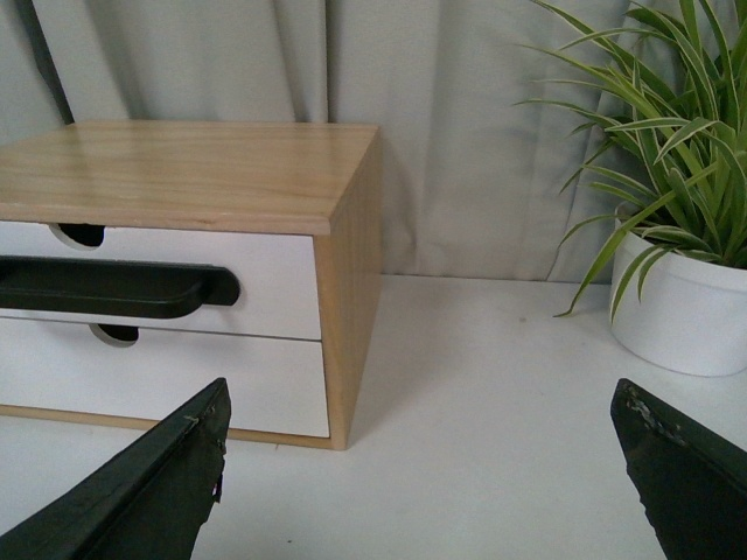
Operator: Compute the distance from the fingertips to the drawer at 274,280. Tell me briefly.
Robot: The drawer at 274,280 is 0.214 m away.
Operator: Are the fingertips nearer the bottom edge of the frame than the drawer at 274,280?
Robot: Yes.
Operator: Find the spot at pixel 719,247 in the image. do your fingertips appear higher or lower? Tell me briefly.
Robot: In the image, the fingertips appear lower than the spot at pixel 719,247.
